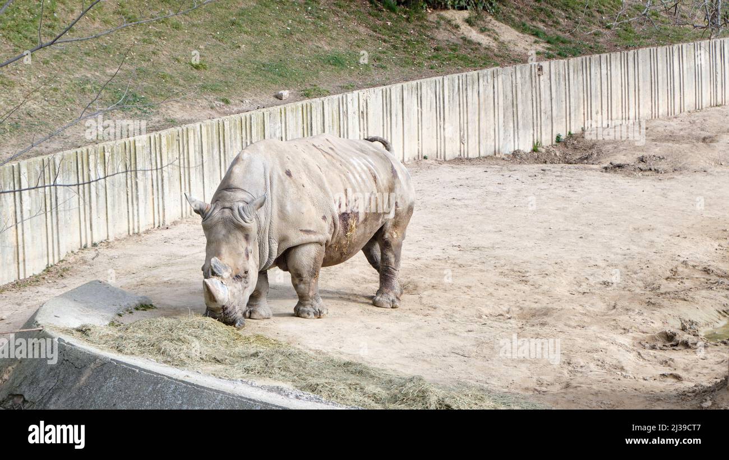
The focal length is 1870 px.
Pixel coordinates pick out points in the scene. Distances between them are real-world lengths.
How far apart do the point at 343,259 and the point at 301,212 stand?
69.1 inches

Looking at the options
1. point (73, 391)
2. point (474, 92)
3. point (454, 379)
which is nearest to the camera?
point (73, 391)

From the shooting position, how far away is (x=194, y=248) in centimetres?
2612

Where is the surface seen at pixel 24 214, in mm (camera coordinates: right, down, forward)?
(-4259, -197, 23406)

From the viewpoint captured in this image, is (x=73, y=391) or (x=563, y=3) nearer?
(x=73, y=391)

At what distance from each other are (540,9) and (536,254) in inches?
1178

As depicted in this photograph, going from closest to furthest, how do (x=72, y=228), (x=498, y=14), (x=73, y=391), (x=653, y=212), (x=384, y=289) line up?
(x=73, y=391), (x=384, y=289), (x=72, y=228), (x=653, y=212), (x=498, y=14)

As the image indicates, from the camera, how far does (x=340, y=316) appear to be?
64.8 ft

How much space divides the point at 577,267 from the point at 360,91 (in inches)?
450

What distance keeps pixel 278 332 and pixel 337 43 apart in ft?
89.9

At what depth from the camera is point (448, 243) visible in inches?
1064

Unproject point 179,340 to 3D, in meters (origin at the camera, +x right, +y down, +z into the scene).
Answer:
(-1.56, 0.93, 15.76)

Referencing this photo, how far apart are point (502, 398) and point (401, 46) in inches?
1262

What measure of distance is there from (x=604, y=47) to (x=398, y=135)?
662 inches

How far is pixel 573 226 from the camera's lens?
28.5 metres

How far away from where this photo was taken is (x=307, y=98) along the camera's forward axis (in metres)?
37.3

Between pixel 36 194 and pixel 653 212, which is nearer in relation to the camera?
pixel 36 194

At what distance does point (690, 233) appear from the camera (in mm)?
27656

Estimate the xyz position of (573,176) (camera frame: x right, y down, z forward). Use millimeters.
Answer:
(3995, -1027, 35594)

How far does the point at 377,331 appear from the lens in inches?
737

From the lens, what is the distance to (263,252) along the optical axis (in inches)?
709

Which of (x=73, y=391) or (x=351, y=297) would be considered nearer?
(x=73, y=391)

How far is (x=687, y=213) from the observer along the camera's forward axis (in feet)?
98.8
